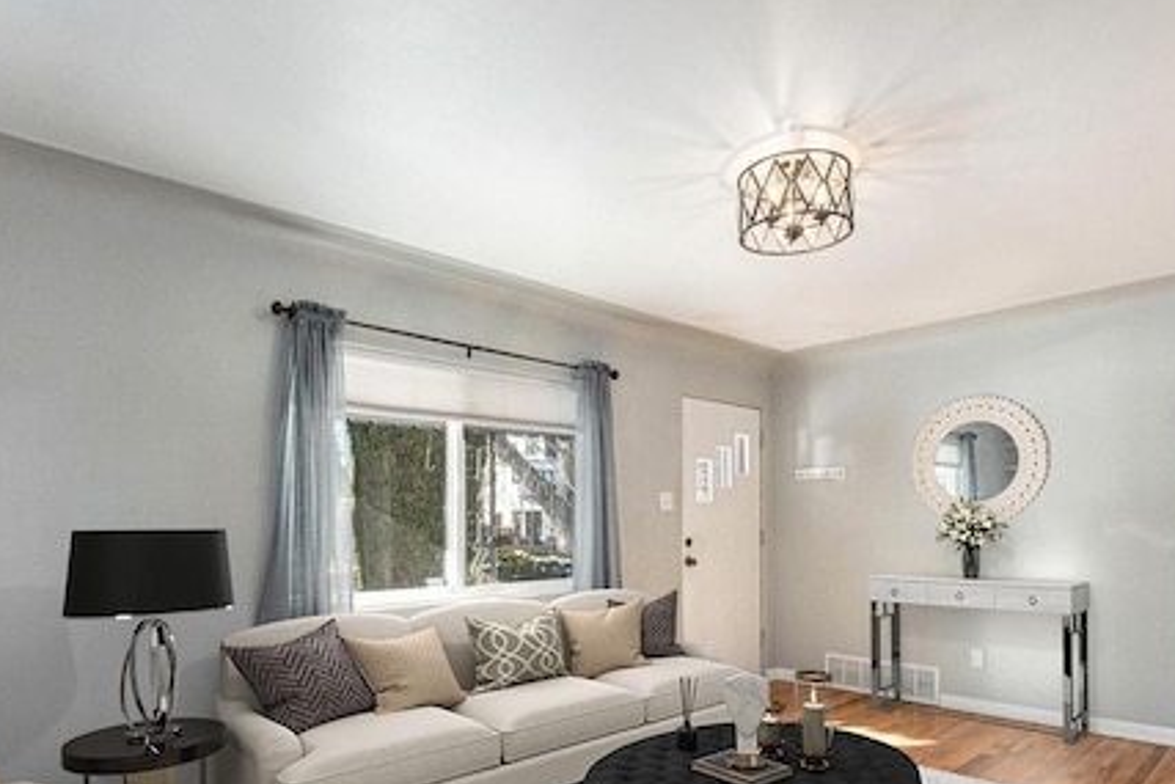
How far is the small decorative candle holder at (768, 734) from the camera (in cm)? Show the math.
Edges: (770, 705), (770, 757)
Actual size ~ 18.8 cm
Size in the image = 757 - 705 = 52 px
Focal length ~ 800 px
Distance = focal length * actual size / size in the image = 800 * 18.8 / 52 = 289.2 cm
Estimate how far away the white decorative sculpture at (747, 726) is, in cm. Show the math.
Edges: (744, 673), (744, 768)
Actual size ~ 32.0 cm
Size in the image = 768 - 673 = 95 px
Distance = focal length * actual size / size in the image = 800 * 32.0 / 95 = 269.5 cm
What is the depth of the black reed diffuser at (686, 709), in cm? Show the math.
Edges: (686, 675), (686, 752)
Actual size ~ 28.6 cm
Size in the image = 752 - 675 = 77 px
Distance = focal length * actual size / size in the image = 800 * 28.6 / 77 = 297.1 cm
